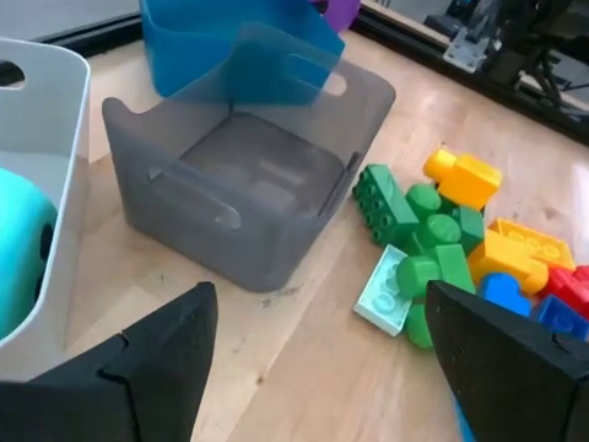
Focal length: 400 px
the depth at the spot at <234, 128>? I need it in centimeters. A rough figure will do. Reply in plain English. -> The camera is separated from the spot at <234, 128> by 36 cm.
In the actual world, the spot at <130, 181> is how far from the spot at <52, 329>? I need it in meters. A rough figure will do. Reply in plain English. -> The Euclidean distance from the spot at <130, 181> to the spot at <52, 329> measures 0.09 m.
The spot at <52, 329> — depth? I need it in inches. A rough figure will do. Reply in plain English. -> The distance from the camera to the spot at <52, 329> is 6 in.
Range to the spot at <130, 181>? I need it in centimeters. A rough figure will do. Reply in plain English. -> The z-distance from the camera to the spot at <130, 181> is 22 cm.
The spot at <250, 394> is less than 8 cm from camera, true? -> No.
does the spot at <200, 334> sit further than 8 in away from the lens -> No.
